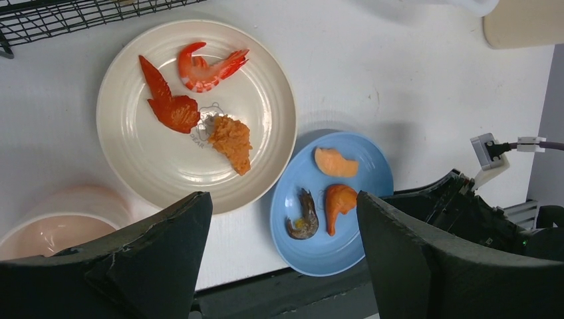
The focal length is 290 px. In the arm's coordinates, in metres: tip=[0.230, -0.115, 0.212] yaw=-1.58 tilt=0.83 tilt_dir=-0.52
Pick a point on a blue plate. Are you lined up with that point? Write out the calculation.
Blue plate: pixel (320, 256)
Where the gripper would land if it went straight down: (205, 153)
Error right in the picture ≈ 0.151 m
Error up in the picture ≈ -0.156 m
Picture right, in the arm's axes = (cos(yaw), sin(yaw)) = (cos(-1.58), sin(-1.58)) = (-0.009, -1.000)
Picture up, in the arm's axes = (-sin(yaw), cos(yaw)) = (1.000, -0.009)
Move = error right * picture right + error up * picture up = 0.151 * (-0.009, -1.000) + (-0.156) * (1.000, -0.009) = (-0.157, -0.150) m
Target = tip + move = (0.230, -0.115) + (-0.157, -0.150) = (0.073, -0.265) m
Length of the move = sqrt((-0.157)^2 + (-0.150)^2) = 0.217 m
Lined up (within 0.02 m)? 0.217 >= 0.02, so no
